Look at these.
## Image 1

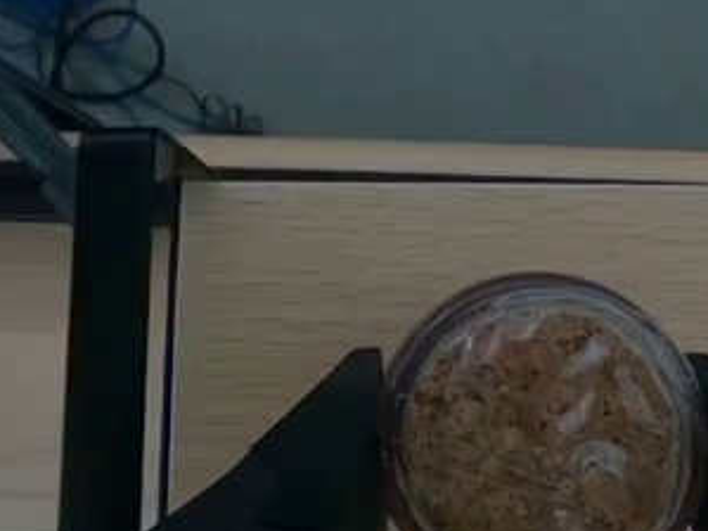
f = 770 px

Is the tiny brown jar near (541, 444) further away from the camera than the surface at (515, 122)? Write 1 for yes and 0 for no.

0

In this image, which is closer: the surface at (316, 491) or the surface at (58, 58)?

surface at (316, 491)

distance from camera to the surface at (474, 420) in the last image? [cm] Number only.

8.6

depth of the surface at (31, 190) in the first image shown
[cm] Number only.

29.8

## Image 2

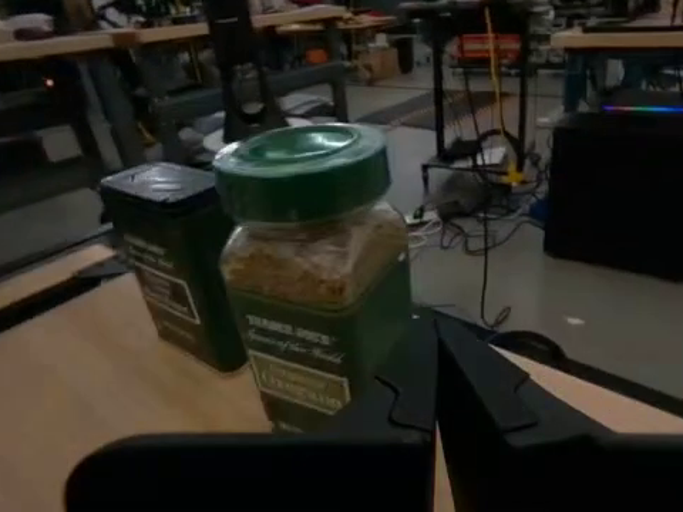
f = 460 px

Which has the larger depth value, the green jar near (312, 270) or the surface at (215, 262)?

surface at (215, 262)

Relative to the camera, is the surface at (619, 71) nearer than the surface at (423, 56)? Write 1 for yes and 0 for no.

1

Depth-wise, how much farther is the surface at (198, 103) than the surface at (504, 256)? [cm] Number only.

31.2

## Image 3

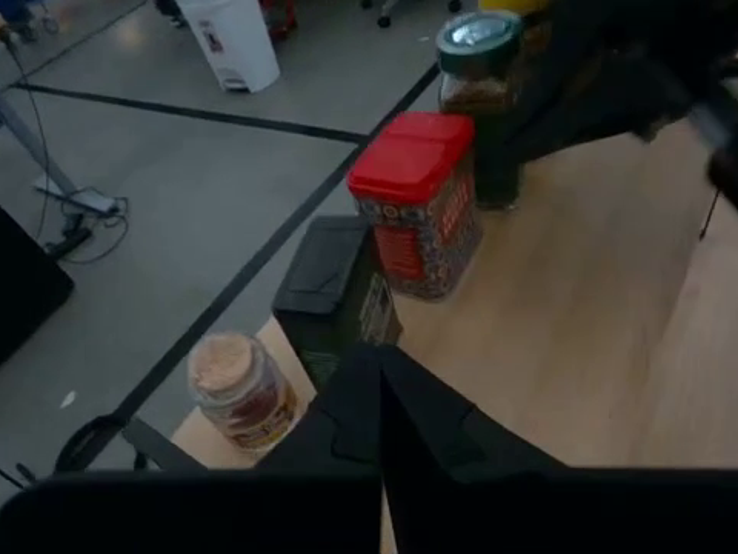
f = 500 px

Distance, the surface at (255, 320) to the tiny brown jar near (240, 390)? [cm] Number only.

138.8

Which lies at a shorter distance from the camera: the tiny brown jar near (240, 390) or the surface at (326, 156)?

tiny brown jar near (240, 390)

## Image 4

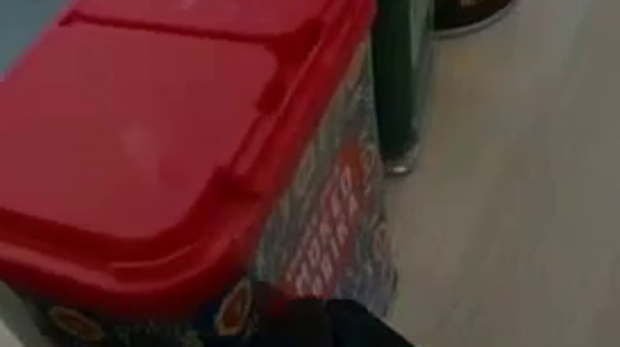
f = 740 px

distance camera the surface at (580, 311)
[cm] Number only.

15.3

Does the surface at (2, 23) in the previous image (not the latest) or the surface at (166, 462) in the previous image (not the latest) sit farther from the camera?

surface at (2, 23) in the previous image (not the latest)

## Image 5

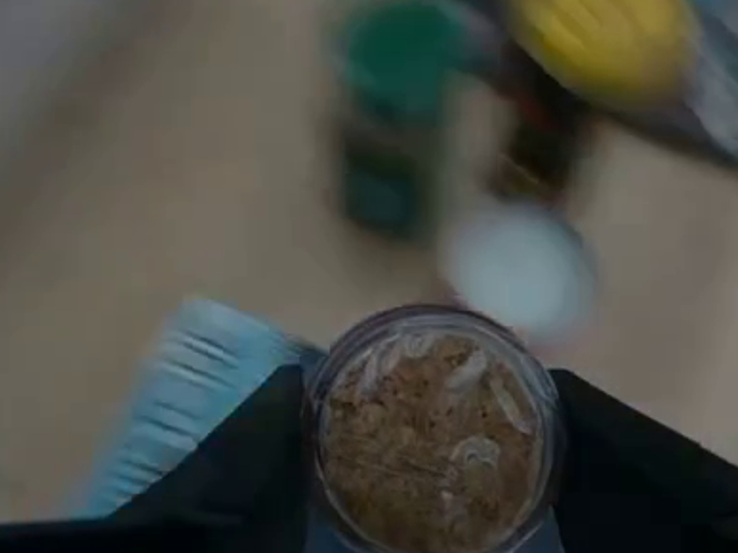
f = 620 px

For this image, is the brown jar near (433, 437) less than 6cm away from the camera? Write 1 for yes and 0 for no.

0

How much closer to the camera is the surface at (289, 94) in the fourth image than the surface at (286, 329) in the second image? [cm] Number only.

3.2

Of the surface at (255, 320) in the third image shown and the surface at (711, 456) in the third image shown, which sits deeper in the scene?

surface at (255, 320) in the third image shown

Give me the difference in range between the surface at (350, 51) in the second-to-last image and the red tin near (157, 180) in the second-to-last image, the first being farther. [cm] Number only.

2.2

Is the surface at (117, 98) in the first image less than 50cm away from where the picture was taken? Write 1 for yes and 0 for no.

0

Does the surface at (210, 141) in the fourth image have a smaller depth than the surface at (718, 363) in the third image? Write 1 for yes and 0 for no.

1

